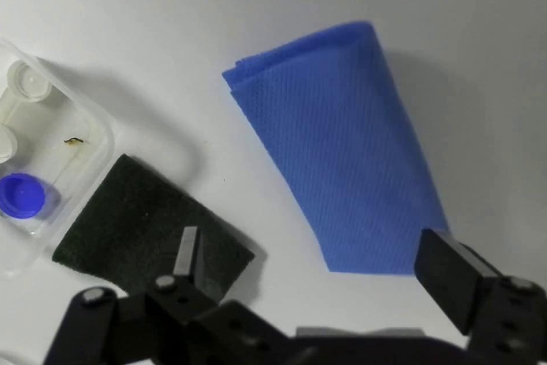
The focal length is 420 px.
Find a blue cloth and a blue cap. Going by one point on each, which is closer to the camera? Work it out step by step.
Blue cloth: at (314, 91), depth ≈ 28.0 cm
Blue cap: at (19, 191), depth ≈ 35.6 cm
Comparison: 28.0 < 35.6
Closer to the camera: blue cloth
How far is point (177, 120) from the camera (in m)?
0.338
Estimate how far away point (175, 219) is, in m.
0.360
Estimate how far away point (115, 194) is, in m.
0.345
